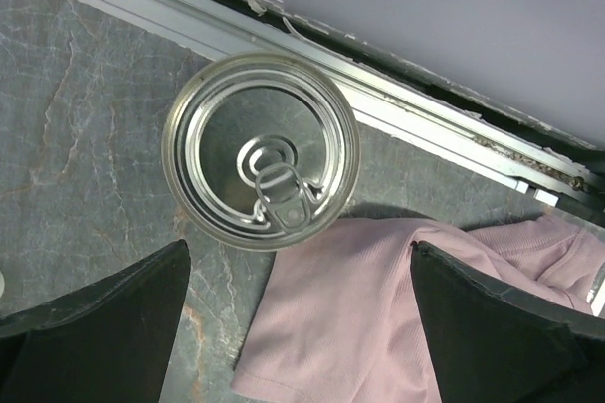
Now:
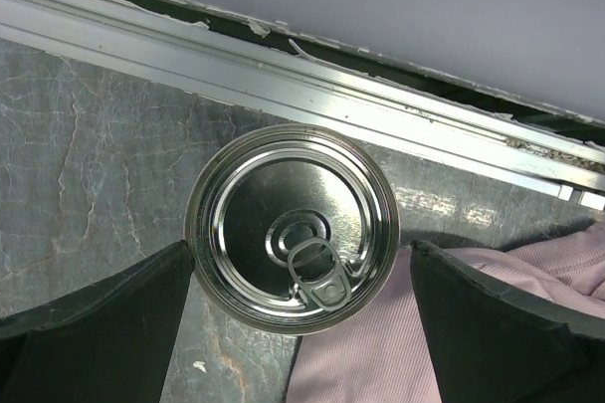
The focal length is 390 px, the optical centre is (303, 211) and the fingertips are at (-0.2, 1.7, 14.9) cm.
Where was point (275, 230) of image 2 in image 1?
[247, 151]
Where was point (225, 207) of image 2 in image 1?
[204, 123]
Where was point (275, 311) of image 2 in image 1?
[238, 228]
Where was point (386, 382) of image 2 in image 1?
[338, 335]
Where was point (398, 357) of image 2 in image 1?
[351, 309]
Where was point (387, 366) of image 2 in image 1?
[340, 319]
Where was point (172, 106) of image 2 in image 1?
[165, 57]
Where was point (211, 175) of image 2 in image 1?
[194, 93]
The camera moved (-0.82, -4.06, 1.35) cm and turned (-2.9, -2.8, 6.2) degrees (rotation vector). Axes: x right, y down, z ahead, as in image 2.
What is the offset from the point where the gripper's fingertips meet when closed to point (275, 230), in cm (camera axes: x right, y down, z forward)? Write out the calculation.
Same point in image 1: (247, 151)
Lens distortion: small
Corrected for the turn = (247, 151) rotated by (2.9, 2.8, -6.2) degrees = (259, 137)
Shift in y = 137 − 230 = -93 px
Pixels from centre = 137 − 211 = -74 px
Depth = (focal length × move down − pixels from centre × move ahead) / shift = (390 × (-4.06) − (-74) × 1.35) / (-93) = (-1583.4 − (-99.9)) / (-93) = -1483.5 / (-93) = 16.0 cm
Right of the camera = (x − centre x) × depth / focal length = (275 − 303) × 16.0 / 390 = -1.1 cm
Down from the camera = (y − centre y) × depth / focal length = (230 − 211) × 16.0 / 390 = 0.8 cm
From the fingertips = (right, down, depth) − fingertips = (-1.1, 0.8, 16.0) − (-0.2, 1.7, 14.9) = (-0.9, -0.9, 1.1) cm
Would the fingertips close on that exact spot? maybe
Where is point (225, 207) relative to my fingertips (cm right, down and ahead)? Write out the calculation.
Same point in image 1: (204, 123)
Lens distortion: small
Corrected for the turn = (204, 123) rotated by (2.9, 2.8, -6.2) degrees = (213, 113)
Shift in y = 113 − 207 = -94 px
Pixels from centre = 113 − 211 = -98 px
Depth = (focal length × move down − pixels from centre × move ahead) / shift = (390 × (-4.06) − (-98) × 1.35) / (-94) = (-1583.4 − (-132.3)) / (-94) = -1451.1 / (-94) = 15.4 cm
Right of the camera = (x − centre x) × depth / focal length = (225 − 303) × 15.4 / 390 = -3.1 cm
Down from the camera = (y − centre y) × depth / focal length = (207 − 211) × 15.4 / 390 = -0.2 cm
From the fingertips = (right, down, depth) − fingertips = (-3.1, -0.2, 15.4) − (-0.2, 1.7, 14.9) = (-2.9, -1.9, 0.5) cm
Would the fingertips close on that exact spot? no
